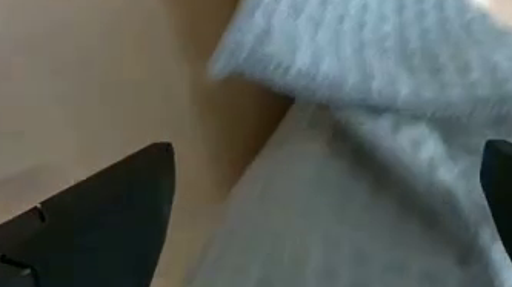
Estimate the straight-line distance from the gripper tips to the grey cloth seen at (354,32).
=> 5 centimeters
